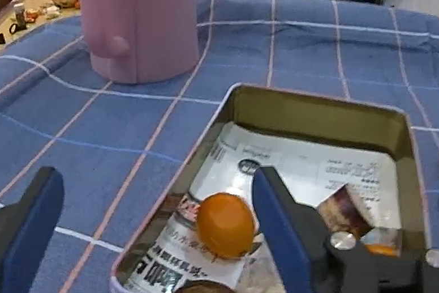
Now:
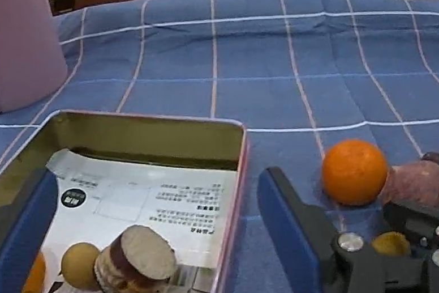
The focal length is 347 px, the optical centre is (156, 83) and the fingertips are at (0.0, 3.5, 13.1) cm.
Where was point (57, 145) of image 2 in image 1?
[231, 117]
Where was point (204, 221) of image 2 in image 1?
[370, 192]
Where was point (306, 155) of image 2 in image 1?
[429, 147]
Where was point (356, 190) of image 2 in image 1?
out of view
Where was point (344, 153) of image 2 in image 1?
out of view
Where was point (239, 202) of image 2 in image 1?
[421, 176]
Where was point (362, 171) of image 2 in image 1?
out of view
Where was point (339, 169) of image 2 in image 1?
out of view
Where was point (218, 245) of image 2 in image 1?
[391, 210]
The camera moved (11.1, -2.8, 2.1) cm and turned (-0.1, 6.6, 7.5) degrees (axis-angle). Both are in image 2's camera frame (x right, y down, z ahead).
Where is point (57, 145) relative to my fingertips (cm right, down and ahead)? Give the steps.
Same point in image 1: (231, 117)
Lens distortion: small
Without the rotation = (231, 117) rotated by (0.1, -6.6, -7.5) degrees = (194, 108)
Shift in x = 194 - 57 = 137 px
Pixels from centre = 194 - 156 = 38 px
Depth = (focal length * move right - pixels from centre * move ahead) / shift = (347 * 11.1 - 38 * 2.1) / 137 = (3851.7 - 79.8) / 137 = 3771.9 / 137 = 27.5 cm
Right of the camera ~ -8.1 cm
Down from the camera ~ 5.1 cm
Offset = (right, down, depth) - fingertips = (-8.1, 5.1, 27.5) - (0.0, 3.5, 13.1) = (-8.1, 1.6, 14.4) cm
Would closing now pinch that exact spot? no
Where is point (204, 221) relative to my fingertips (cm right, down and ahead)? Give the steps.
Same point in image 1: (370, 192)
Lens distortion: too large to triangulate
Depth by eye ~ 20.8 cm
Right of the camera ~ 3.1 cm
Down from the camera ~ 8.8 cm
Offset = (right, down, depth) - fingertips = (3.1, 8.8, 20.8) - (0.0, 3.5, 13.1) = (3.1, 5.3, 7.7) cm
Would closing now pinch that exact spot? no
